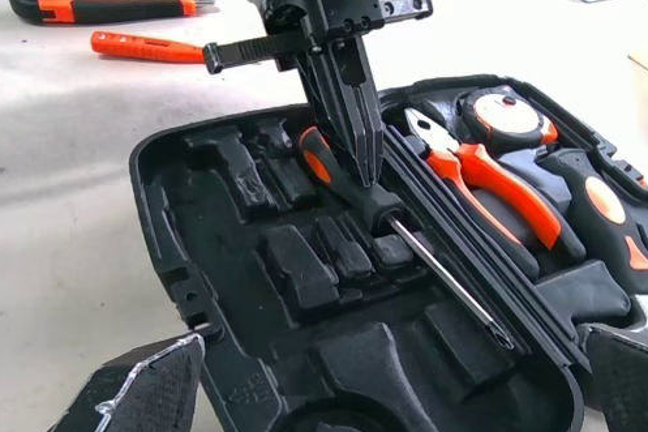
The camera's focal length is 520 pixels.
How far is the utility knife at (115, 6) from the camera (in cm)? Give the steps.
True size ≈ 15.0 cm
Opposite edges: (11, 6), (209, 6)
Size in pixels = 209 − 11 = 198 px
Depth = focal length × true size ÷ size in pixels = 520 × 15.0 ÷ 198 = 39.4 cm
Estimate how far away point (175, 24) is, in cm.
41.5
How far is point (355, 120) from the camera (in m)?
0.256
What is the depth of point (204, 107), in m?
0.344
